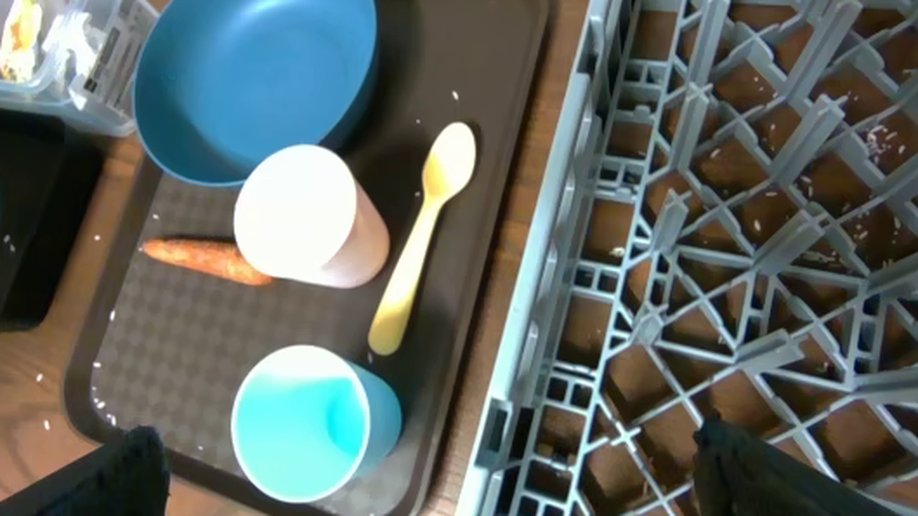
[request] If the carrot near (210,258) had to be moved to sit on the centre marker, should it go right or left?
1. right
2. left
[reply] 1
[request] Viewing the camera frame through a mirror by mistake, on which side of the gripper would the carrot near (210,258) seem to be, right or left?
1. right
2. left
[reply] 1
